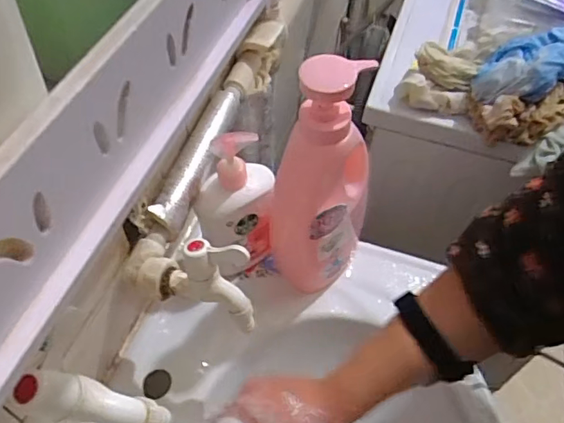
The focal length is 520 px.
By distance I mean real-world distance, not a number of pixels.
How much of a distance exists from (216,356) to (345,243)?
193mm

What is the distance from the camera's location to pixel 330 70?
0.42 meters

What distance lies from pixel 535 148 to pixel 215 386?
0.49 meters

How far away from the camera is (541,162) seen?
652 millimetres

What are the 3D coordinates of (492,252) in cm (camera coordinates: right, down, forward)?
(16.1, 3.2, 39.5)

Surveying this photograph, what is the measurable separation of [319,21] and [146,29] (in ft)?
4.18

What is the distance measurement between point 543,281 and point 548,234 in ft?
0.13

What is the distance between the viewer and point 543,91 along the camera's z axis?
25.23 inches

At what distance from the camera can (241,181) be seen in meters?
0.54

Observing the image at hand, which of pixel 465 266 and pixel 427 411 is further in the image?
pixel 427 411

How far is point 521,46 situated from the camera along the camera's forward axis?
694 mm

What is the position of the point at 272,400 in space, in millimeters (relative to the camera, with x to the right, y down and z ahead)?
(-8, 169, 463)

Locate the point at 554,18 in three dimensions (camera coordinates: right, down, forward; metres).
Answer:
(0.395, -0.279, 0.747)

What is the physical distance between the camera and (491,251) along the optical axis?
397 mm

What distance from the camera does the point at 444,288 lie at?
0.47m

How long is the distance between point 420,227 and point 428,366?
1.333 feet

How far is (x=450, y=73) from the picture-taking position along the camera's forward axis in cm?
69.6

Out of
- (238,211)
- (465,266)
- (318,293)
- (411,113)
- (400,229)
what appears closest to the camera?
(465,266)

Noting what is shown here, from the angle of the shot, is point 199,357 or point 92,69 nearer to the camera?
point 92,69

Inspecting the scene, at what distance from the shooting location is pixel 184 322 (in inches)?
23.70

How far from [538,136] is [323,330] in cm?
36.7

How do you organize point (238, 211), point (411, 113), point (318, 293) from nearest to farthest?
point (238, 211) < point (318, 293) < point (411, 113)

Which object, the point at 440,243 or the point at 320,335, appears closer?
the point at 320,335
